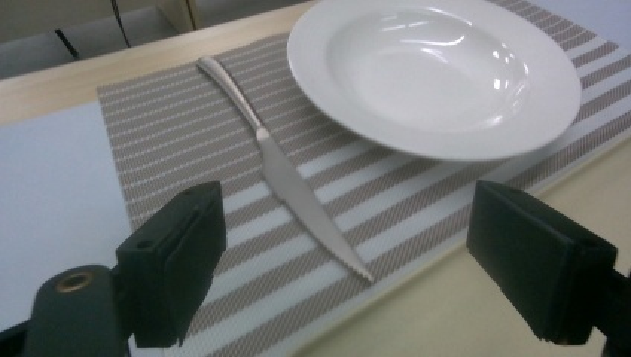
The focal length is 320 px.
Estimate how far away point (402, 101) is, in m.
0.251
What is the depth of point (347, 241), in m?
0.187
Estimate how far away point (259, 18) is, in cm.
36.8
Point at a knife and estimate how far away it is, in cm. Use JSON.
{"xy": [279, 168], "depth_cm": 21.3}
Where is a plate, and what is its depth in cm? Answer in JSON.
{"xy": [430, 73], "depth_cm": 27.3}
